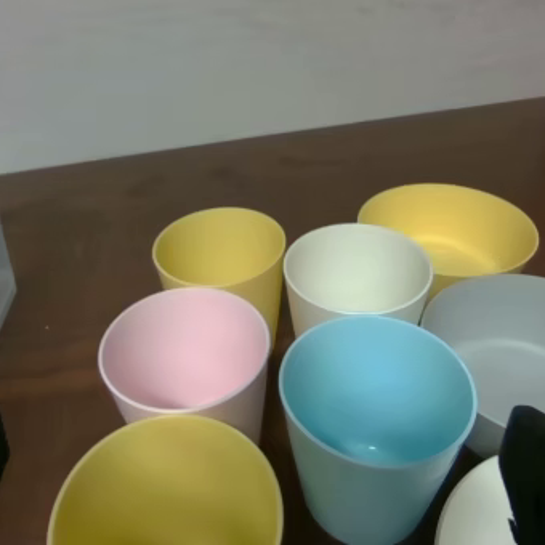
Question: Turn this picture through a half turn: is the pink cup at 188,342 then on the left or right of it?
Answer: right

Question: If this photo were flipped horizontally, left to right, would the pink cup at 188,342 be on the left or right side of the blue cup at 375,385?
Answer: right

Question: After trading the spots of the blue cup at 375,385 and the yellow cup at 173,483, which way would the blue cup at 375,385 have moved in the picture, left or right?
Answer: left

Question: Would the yellow cup at 173,483 be left of centre in a horizontally flipped copy of this image?
Answer: no

